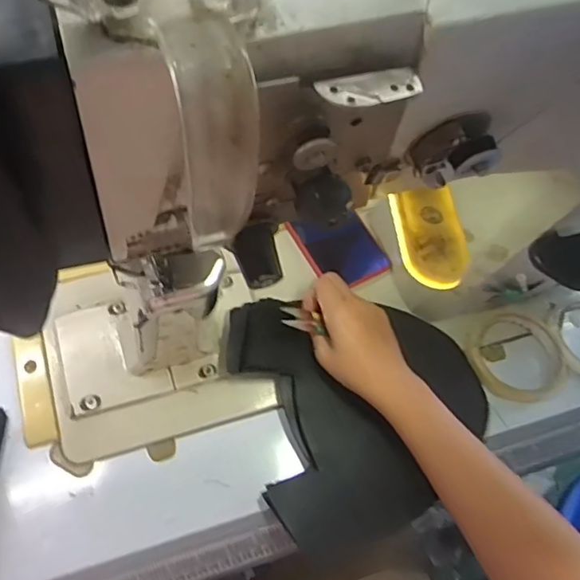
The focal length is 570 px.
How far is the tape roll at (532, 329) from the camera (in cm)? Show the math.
Endpoints: (468, 357), (564, 357)
Physical span: about 9.5 cm
Span in the image = 564 - 468 = 96 px
Distance = focal length * physical span / span in the image = 570 * 9.5 / 96 = 56.4 cm
